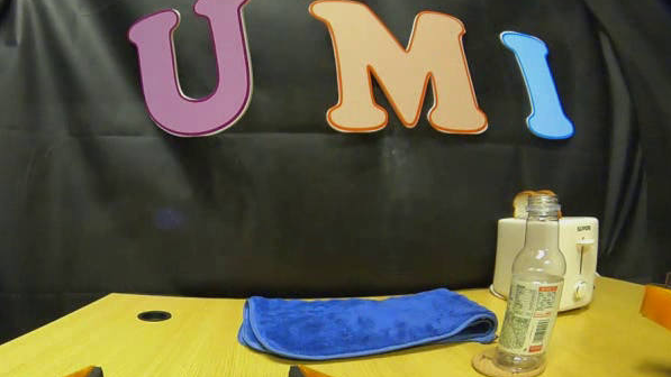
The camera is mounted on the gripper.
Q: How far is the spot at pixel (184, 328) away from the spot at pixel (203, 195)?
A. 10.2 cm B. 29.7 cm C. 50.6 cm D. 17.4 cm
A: B
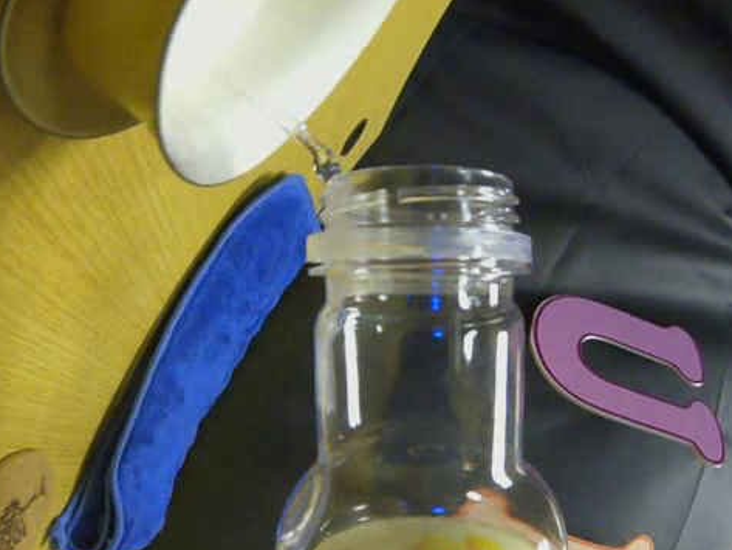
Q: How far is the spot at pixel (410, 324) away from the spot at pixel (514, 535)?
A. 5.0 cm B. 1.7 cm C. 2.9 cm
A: A
